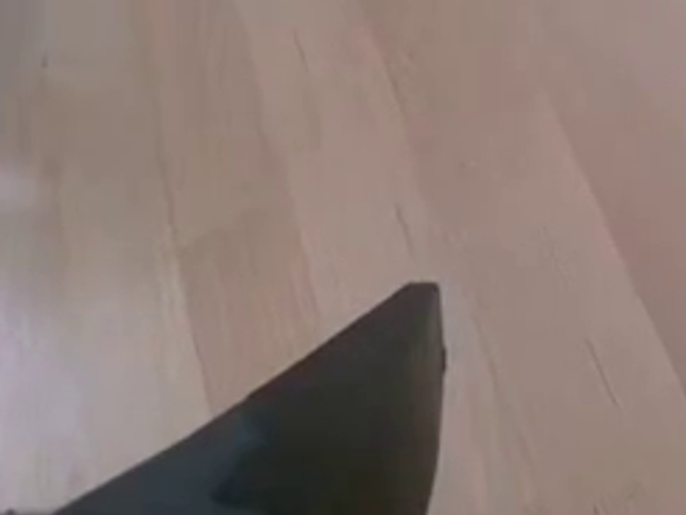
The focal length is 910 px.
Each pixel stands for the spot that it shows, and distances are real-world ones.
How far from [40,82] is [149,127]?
0.069 meters

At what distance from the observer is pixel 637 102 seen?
0.247m

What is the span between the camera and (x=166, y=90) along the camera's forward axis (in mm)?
353

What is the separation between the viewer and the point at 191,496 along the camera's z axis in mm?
65

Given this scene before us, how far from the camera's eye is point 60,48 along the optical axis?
0.393 metres

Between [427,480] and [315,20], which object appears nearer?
[427,480]

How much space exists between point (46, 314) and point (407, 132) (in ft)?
0.487

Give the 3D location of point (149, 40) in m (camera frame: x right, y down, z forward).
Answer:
(-0.071, -0.083, 0.366)

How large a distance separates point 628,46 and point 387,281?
10.0 cm

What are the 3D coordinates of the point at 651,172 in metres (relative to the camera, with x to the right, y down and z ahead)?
(0.084, -0.023, 0.239)

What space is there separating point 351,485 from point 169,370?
0.812 ft

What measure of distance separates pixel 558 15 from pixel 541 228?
0.069m

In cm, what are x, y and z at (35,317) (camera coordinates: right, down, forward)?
(-10.5, 2.0, 35.4)

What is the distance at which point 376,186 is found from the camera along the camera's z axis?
28.8cm

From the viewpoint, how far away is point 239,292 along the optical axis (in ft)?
1.004

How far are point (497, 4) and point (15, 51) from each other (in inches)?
8.66

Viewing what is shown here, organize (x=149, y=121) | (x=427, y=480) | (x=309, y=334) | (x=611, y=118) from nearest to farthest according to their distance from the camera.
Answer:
(x=427, y=480), (x=611, y=118), (x=309, y=334), (x=149, y=121)

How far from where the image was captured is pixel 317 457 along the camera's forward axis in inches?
2.71

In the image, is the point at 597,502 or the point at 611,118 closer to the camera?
the point at 597,502

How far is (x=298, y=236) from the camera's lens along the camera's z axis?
300 millimetres

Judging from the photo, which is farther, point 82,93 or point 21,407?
point 82,93

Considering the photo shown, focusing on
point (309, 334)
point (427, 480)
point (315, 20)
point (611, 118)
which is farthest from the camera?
point (315, 20)

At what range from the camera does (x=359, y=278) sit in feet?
0.927
